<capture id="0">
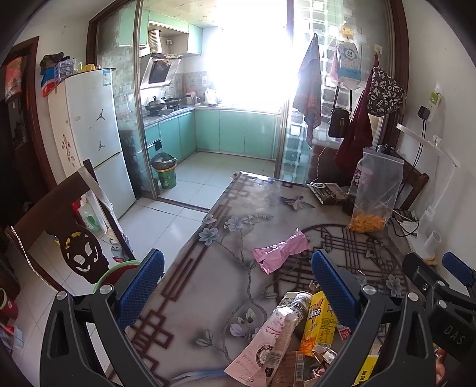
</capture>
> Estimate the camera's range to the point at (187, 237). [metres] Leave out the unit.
1.46
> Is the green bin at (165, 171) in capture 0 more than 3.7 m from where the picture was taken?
nope
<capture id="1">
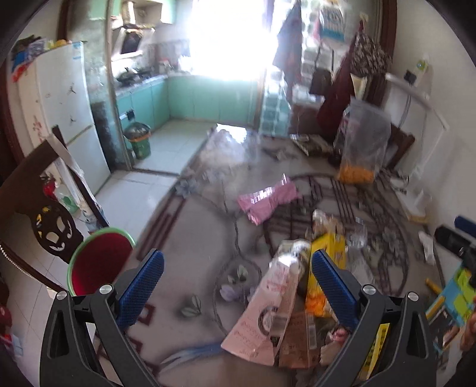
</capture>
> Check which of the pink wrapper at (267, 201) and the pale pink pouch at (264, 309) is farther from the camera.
pink wrapper
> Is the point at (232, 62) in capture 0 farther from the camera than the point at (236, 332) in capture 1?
yep
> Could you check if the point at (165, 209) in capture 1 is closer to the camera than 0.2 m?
nope
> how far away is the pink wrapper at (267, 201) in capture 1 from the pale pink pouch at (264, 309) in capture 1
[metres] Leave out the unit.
0.24
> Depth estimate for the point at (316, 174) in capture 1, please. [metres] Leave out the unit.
0.53
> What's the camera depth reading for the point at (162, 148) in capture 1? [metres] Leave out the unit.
1.98
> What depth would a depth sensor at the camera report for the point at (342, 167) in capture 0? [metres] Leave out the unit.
1.02
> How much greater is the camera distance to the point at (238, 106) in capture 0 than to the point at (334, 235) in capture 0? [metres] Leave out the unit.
1.99
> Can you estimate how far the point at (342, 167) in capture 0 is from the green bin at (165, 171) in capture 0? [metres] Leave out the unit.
1.72
